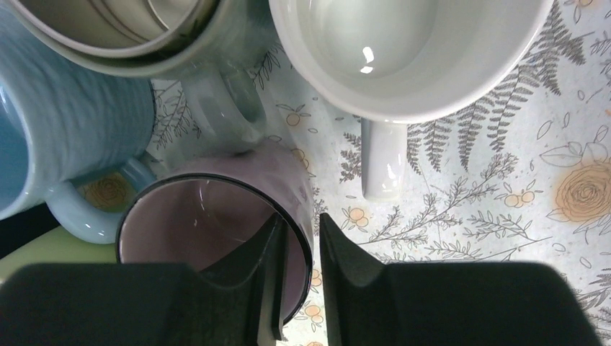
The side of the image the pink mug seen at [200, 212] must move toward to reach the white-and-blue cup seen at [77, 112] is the left.
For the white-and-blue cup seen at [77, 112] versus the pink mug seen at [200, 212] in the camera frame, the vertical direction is up.
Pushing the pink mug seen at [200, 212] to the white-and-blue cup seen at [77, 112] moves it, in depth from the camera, closer
